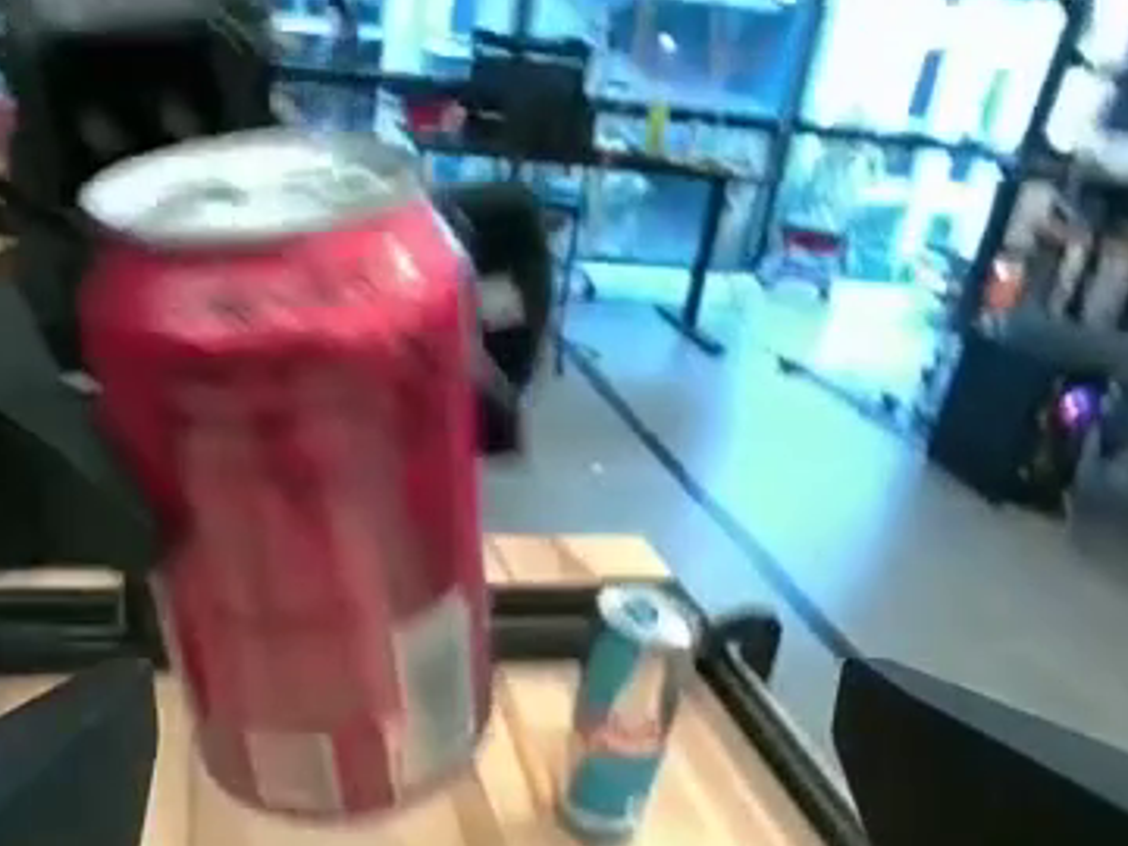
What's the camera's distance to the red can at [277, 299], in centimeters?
It's about 14.5 cm away.
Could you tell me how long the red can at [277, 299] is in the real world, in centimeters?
around 12.1 cm
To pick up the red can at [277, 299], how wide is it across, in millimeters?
Maybe 53 mm.
